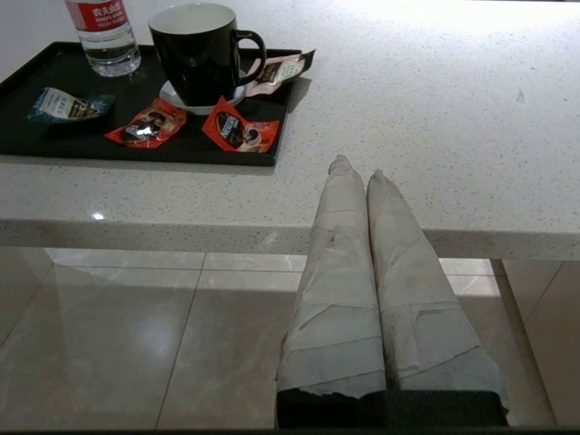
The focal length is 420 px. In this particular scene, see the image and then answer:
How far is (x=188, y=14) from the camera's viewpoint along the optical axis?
1.477 ft

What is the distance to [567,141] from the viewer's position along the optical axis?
16.93 inches

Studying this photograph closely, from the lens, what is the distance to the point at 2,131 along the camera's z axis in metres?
0.47

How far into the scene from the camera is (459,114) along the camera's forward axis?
47.3 cm

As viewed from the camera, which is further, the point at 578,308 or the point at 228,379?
the point at 228,379

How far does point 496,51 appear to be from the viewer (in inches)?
22.92

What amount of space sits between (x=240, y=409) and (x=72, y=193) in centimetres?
85.2

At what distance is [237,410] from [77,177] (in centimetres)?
84.9

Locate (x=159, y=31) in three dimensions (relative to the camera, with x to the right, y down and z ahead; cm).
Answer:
(-12.6, -18.2, 41.7)

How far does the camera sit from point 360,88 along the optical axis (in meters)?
0.52

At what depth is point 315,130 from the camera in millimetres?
458

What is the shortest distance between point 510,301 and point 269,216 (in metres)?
1.11

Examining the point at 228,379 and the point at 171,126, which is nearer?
the point at 171,126

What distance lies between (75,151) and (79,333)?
98.0 cm

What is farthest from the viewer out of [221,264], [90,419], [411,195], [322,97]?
[221,264]

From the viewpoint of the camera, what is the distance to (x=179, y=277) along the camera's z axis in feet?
4.42

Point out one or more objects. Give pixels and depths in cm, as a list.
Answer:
- off-white counter (495,112): 47.3 cm
- teal sachet (70,105): 47.6 cm
- black mug (201,50): 42.4 cm

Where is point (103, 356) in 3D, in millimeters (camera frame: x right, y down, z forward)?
(-509, 383, 1191)
